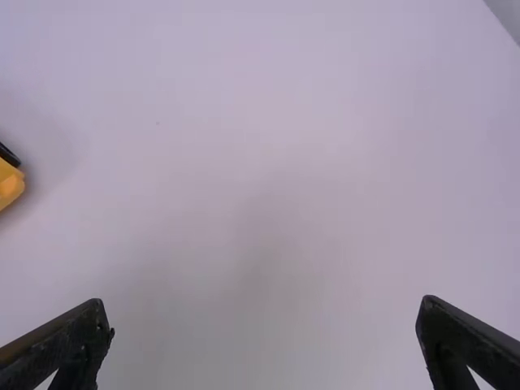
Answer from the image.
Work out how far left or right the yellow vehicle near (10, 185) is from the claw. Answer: Left by 11.1 centimeters.
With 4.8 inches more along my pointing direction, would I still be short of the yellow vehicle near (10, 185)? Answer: No.
